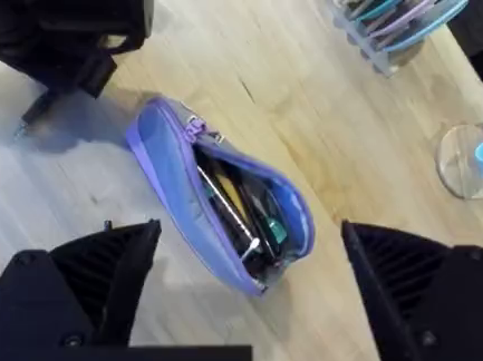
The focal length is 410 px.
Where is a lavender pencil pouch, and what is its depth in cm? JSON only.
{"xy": [171, 137], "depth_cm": 36.5}
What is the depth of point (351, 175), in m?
0.503
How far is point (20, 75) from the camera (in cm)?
41.3
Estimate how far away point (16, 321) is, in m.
0.115
